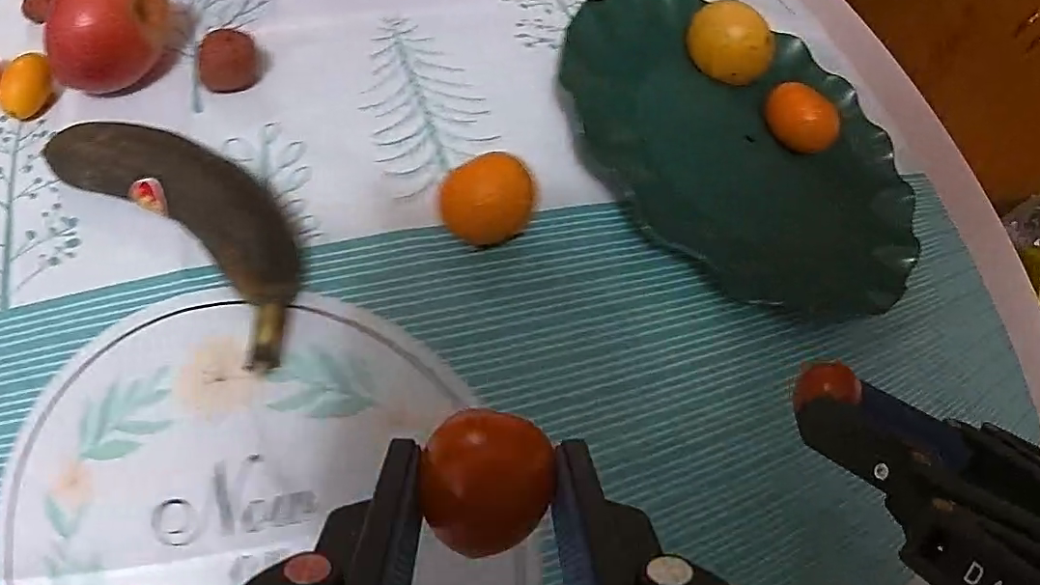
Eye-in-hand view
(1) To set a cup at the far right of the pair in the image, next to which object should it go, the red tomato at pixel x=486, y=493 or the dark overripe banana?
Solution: the red tomato
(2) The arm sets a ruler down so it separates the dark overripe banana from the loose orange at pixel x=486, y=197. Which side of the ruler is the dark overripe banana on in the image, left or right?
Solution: left
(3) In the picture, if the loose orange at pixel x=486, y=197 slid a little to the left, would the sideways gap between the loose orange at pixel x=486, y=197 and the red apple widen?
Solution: no
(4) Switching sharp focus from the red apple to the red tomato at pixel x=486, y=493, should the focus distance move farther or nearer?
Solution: nearer
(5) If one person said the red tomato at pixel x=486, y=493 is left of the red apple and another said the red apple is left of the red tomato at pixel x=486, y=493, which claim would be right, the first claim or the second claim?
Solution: the second claim
